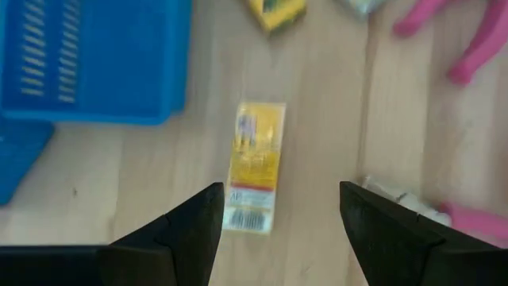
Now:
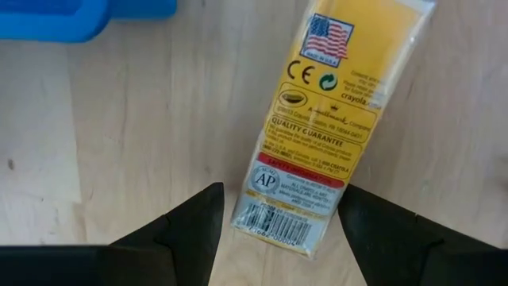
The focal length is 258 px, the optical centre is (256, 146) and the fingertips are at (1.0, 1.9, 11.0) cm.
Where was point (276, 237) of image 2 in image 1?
[248, 228]
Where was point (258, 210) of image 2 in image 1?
[235, 214]
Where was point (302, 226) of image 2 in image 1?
[259, 217]
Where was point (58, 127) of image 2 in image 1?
[109, 171]
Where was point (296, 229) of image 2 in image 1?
[257, 220]
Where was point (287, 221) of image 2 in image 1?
[251, 216]
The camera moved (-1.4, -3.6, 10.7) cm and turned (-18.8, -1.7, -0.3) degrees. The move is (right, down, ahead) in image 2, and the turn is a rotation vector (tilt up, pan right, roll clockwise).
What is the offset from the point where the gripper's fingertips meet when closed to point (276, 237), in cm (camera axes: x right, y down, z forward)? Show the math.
Match in image 1: (248, 228)
Lens distortion: small
Without the rotation = (248, 228) rotated by (18.8, 1.7, 0.3) degrees = (256, 141)
Shift in y = 141 - 237 = -96 px
Pixels from centre = 141 - 146 = -5 px
Depth = (focal length * move down - pixels from centre * move ahead) / shift = (258 * (-3.6) - (-5) * 10.7) / (-96) = (-928.8 - (-53.5)) / (-96) = -875.3 / (-96) = 9.1 cm
Right of the camera = (x - centre x) * depth / focal length = (276 - 256) * 9.1 / 258 = 0.7 cm
Down from the camera = (y - centre y) * depth / focal length = (237 - 146) * 9.1 / 258 = 3.2 cm
From the fingertips = (right, down, depth) - fingertips = (0.7, 3.2, 9.1) - (1.0, 1.9, 11.0) = (-0.3, 1.3, -1.9) cm
Between the fingers? yes
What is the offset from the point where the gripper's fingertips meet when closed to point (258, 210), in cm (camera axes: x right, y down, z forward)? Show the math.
Match in image 1: (235, 214)
Lens distortion: small
Without the rotation = (235, 214) rotated by (18.8, 1.7, 0.3) degrees = (243, 128)
Shift in y = 128 - 210 = -82 px
Pixels from centre = 128 - 146 = -18 px
Depth = (focal length * move down - pixels from centre * move ahead) / shift = (258 * (-3.6) - (-18) * 10.7) / (-82) = (-928.8 - (-192.6)) / (-82) = -736.2 / (-82) = 9.0 cm
Right of the camera = (x - centre x) * depth / focal length = (258 - 256) * 9.0 / 258 = 0.1 cm
Down from the camera = (y - centre y) * depth / focal length = (210 - 146) * 9.0 / 258 = 2.2 cm
From the fingertips = (right, down, depth) - fingertips = (0.1, 2.2, 9.0) - (1.0, 1.9, 11.0) = (-0.9, 0.3, -2.0) cm
Between the fingers? yes
